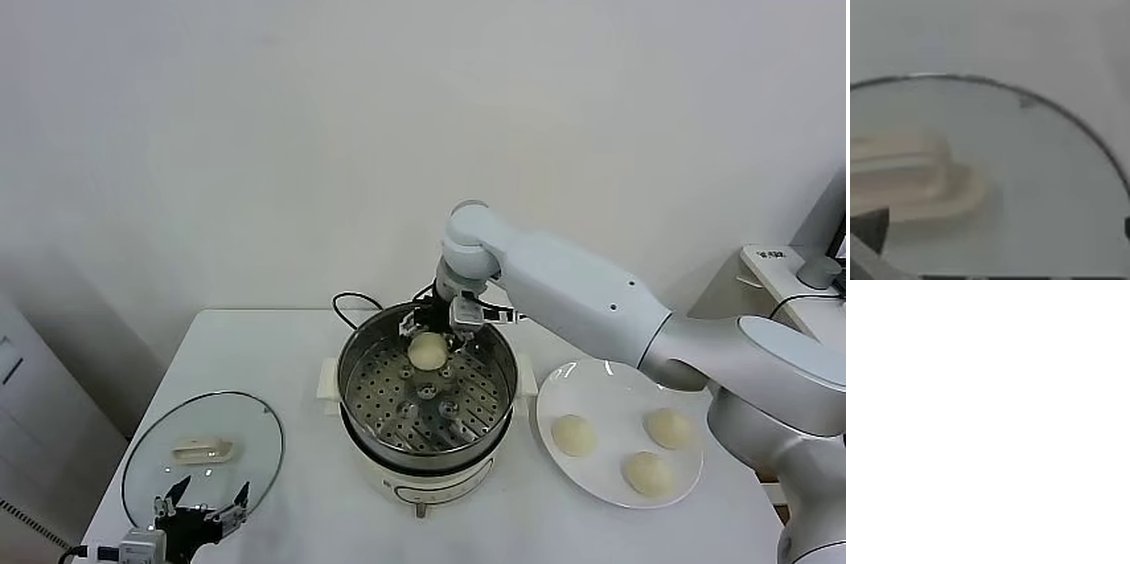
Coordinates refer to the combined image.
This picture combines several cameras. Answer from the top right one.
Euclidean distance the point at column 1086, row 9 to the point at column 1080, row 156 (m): 0.18
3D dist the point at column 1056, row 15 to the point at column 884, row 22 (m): 0.15
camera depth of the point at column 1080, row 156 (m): 0.36
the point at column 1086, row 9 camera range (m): 0.50
